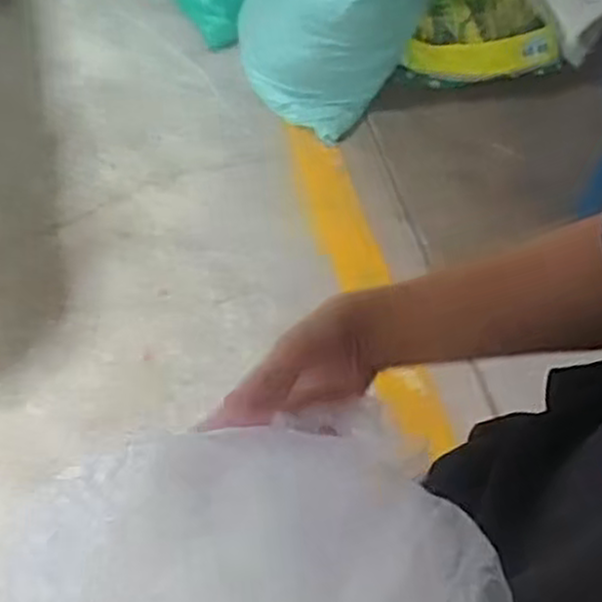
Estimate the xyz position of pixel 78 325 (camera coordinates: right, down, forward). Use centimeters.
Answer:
(-44.8, 4.5, 159.9)

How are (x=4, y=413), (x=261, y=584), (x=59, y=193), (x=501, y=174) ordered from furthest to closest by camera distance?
(x=501, y=174), (x=59, y=193), (x=4, y=413), (x=261, y=584)

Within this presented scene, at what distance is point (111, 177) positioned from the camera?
1.73m

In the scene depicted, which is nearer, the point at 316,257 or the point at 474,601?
the point at 474,601

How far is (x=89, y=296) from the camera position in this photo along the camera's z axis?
5.316 feet

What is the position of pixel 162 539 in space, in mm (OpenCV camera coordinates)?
(-53, 91, 315)

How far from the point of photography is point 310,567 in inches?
12.86

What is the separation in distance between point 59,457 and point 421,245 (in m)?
0.88

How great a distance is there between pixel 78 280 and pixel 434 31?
1.08 m

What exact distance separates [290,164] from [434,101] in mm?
457

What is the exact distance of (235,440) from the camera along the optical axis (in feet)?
1.27

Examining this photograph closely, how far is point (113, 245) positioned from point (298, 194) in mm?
439

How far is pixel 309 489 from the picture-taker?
373mm

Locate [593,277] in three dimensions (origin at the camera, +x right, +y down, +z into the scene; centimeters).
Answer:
(18.5, -1.5, 48.8)

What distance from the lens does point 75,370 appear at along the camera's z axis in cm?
156.9

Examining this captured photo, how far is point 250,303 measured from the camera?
167.4 centimetres

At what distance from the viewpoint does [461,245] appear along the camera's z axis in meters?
1.80

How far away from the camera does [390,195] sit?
1831 mm

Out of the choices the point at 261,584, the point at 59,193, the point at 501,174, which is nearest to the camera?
the point at 261,584

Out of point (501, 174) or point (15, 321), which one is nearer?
point (15, 321)

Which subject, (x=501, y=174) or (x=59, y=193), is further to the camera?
(x=501, y=174)

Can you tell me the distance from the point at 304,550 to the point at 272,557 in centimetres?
1.6

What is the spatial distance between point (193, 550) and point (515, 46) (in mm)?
2069
